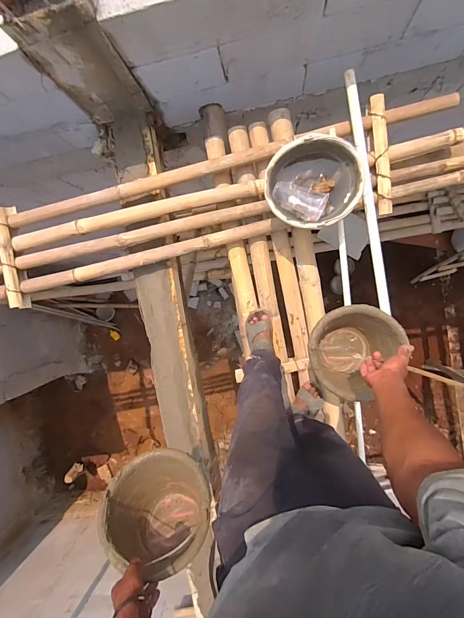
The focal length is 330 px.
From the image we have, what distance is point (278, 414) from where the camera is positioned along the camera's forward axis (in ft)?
2.599

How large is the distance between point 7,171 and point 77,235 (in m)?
0.781

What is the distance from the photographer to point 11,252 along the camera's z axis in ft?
4.197

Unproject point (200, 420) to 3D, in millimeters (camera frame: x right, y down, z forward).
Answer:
(-132, 471, 1410)

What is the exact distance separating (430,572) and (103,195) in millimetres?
1346

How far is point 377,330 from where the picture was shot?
0.913 metres

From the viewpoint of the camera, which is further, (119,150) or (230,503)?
(119,150)

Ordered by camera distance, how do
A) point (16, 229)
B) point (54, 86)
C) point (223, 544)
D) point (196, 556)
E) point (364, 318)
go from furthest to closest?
1. point (16, 229)
2. point (54, 86)
3. point (364, 318)
4. point (196, 556)
5. point (223, 544)

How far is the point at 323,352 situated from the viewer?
3.517 feet

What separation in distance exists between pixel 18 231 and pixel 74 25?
2.491 feet

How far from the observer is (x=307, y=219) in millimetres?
1068

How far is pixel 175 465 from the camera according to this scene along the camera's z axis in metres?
0.829

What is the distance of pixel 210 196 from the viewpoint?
1218mm

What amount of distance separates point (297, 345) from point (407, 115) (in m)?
0.881

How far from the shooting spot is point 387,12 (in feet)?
3.414

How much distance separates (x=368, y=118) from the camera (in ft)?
3.824

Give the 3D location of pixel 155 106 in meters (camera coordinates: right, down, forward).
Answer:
(-0.295, -0.783, 1.286)

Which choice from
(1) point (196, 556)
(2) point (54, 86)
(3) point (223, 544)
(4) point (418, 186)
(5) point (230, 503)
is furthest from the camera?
(4) point (418, 186)

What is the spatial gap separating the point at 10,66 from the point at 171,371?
114.3 cm

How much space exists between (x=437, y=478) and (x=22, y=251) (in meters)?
1.459

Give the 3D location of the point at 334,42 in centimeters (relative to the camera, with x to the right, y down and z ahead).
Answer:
(34.7, -90.2, 112.7)

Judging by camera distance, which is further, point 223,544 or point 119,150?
point 119,150

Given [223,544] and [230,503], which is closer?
[223,544]
